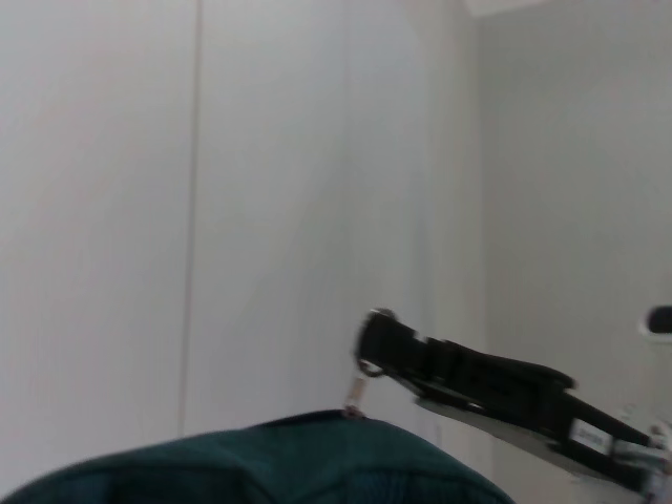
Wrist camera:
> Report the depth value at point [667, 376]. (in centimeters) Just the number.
138.8
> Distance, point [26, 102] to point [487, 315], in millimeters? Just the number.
1270
